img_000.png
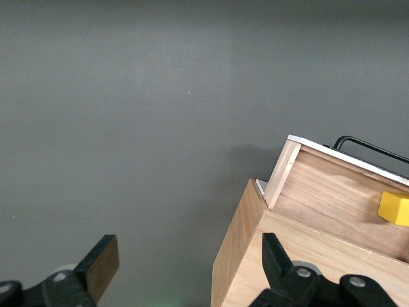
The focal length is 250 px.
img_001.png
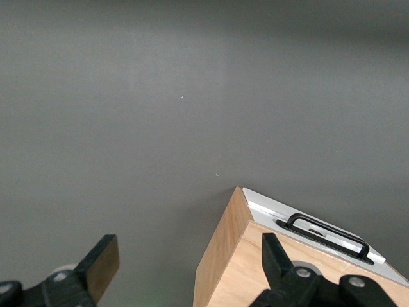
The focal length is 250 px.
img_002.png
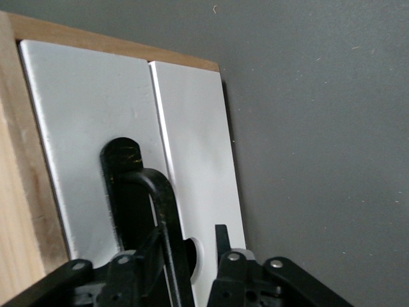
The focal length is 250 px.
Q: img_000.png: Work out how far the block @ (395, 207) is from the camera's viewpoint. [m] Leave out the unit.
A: 0.442
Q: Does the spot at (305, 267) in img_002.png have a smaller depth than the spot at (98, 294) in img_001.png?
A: No.
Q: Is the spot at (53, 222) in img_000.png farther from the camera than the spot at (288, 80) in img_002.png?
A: Yes.
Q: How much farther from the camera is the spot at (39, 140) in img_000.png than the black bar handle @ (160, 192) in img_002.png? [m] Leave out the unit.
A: 0.479
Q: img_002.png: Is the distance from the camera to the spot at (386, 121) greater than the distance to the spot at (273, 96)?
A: No.
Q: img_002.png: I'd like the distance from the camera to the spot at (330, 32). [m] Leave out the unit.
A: 0.216
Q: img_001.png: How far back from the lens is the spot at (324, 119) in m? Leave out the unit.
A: 0.589
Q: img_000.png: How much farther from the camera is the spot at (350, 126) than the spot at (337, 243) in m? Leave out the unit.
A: 0.170
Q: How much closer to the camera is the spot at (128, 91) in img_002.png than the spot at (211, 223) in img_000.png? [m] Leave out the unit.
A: 0.469
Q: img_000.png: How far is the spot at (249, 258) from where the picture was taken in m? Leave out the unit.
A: 0.419
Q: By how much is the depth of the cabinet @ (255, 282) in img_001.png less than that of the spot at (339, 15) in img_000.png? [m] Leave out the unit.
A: 0.103
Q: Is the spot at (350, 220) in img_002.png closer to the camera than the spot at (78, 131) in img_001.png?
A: Yes.
